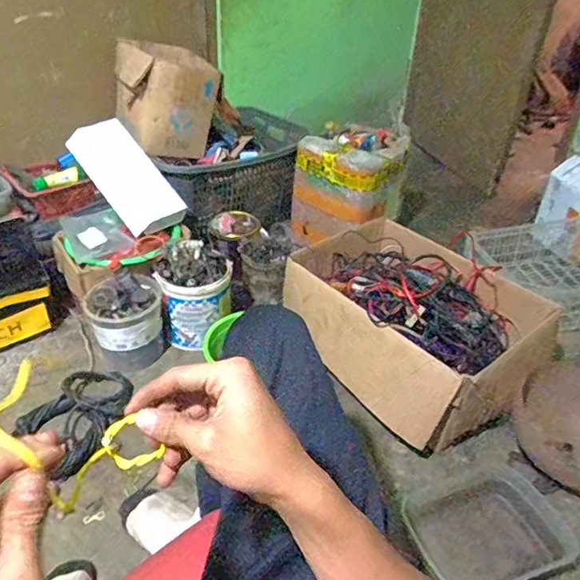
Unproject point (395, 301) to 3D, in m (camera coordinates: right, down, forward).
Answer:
(0.214, 0.023, 0.997)

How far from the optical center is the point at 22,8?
3.977ft

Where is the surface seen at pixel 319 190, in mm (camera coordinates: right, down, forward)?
(86, -298, 1432)

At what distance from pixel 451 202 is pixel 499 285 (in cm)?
71.2

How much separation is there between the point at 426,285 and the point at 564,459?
16.07 inches

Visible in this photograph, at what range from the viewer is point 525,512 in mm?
872

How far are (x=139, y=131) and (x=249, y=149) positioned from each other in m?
0.33

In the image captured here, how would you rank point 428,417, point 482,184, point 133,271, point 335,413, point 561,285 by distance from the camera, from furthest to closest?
1. point 482,184
2. point 561,285
3. point 133,271
4. point 335,413
5. point 428,417

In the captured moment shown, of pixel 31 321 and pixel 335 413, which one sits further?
pixel 31 321

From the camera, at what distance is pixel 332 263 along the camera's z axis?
3.948 feet

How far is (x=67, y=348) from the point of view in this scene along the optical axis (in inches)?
45.70

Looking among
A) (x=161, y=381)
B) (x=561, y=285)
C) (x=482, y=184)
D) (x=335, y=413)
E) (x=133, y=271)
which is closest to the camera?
(x=161, y=381)

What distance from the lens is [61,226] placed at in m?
1.19

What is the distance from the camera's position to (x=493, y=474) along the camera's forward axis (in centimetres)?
91.0

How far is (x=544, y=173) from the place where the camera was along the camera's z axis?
72.50 inches

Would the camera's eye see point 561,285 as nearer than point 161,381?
No

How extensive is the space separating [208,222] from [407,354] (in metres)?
0.75

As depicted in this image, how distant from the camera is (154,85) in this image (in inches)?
48.51

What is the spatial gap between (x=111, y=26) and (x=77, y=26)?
0.09 metres

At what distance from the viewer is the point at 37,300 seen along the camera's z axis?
3.706 ft

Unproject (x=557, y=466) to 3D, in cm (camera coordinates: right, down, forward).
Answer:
(49.4, 32.6, 93.4)

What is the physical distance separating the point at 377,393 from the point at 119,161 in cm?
86.1

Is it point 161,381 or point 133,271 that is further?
point 133,271
